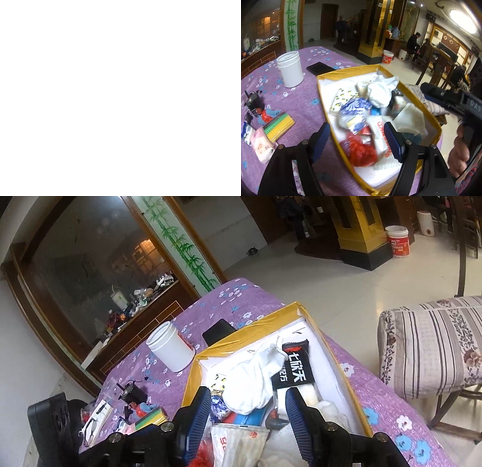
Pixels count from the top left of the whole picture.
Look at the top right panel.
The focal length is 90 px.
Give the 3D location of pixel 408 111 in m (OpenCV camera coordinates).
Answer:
(0.131, 0.033, 0.206)

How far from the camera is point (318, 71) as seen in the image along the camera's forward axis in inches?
13.22

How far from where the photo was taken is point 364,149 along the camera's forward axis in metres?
0.14

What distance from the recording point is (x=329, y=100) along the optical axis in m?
0.24

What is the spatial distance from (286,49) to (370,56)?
5.697 feet

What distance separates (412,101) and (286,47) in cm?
143.7

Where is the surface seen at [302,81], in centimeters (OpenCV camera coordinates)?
(-19.4, -6.2, 29.2)

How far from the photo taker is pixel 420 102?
0.22 metres

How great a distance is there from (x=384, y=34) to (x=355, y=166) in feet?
7.76

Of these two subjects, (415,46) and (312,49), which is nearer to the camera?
(312,49)

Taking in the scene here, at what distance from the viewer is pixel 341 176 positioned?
0.12 metres

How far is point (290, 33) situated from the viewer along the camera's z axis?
756 millimetres

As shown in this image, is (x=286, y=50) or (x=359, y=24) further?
(x=359, y=24)

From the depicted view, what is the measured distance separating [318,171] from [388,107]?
0.22 metres

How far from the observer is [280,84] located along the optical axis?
0.872 ft

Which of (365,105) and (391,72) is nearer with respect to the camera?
(365,105)

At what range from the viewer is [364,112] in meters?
0.18
